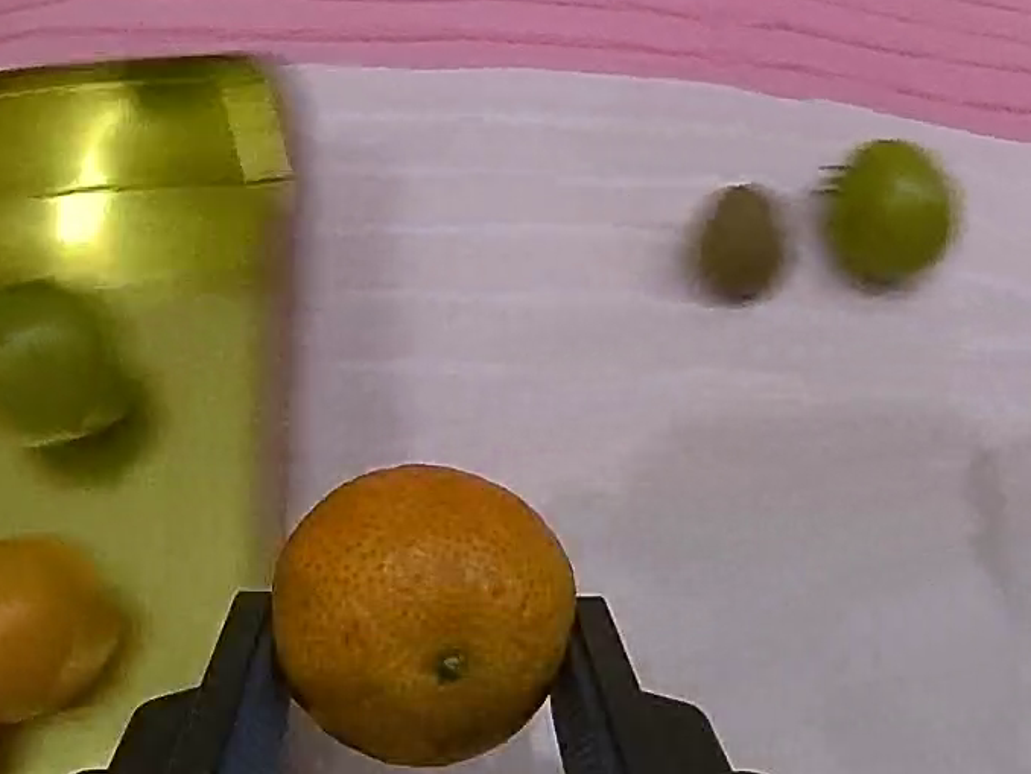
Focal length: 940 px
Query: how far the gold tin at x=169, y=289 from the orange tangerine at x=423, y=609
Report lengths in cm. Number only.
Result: 15.0
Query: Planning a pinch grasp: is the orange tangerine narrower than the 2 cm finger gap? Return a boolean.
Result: false
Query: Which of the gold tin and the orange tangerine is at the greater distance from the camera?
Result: gold tin
